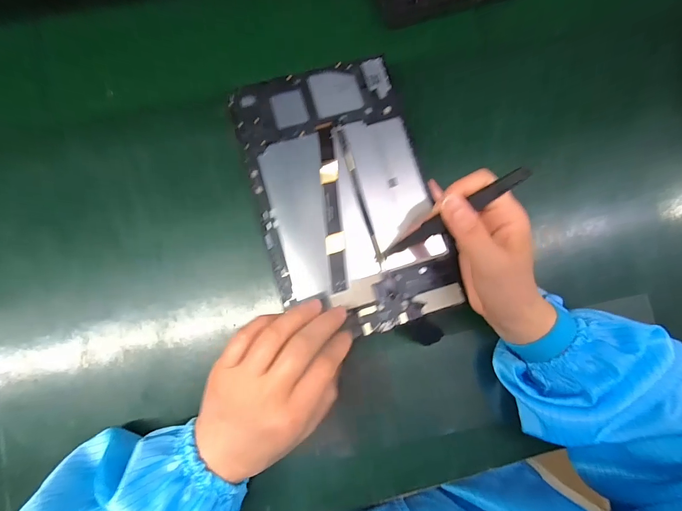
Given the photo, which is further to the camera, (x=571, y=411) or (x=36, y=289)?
(x=36, y=289)

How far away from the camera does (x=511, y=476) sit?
29.0 centimetres

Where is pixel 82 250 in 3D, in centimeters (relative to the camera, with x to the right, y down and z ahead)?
(-22.8, -0.5, 29.8)

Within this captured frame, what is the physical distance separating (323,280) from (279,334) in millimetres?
76

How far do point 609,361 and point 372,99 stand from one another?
28.0 cm

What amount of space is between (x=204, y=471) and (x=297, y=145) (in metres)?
0.26

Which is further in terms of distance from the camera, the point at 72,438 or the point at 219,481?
the point at 72,438

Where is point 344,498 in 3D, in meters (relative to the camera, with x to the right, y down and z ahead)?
(0.003, 0.206, 0.285)

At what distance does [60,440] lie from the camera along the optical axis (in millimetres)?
277

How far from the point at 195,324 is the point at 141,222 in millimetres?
105

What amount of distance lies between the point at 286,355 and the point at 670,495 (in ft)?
0.92

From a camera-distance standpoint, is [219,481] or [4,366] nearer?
[219,481]

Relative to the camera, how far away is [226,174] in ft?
1.02

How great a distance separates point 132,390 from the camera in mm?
289

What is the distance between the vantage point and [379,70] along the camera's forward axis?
31.3 cm

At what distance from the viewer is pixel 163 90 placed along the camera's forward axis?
33.7cm

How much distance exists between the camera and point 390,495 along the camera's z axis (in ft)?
0.94

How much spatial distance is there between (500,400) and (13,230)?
45.6 cm

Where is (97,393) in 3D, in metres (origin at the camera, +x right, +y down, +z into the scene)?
(-0.206, 0.117, 0.286)

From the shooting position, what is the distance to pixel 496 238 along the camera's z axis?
243 mm

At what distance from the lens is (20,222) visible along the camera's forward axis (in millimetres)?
292
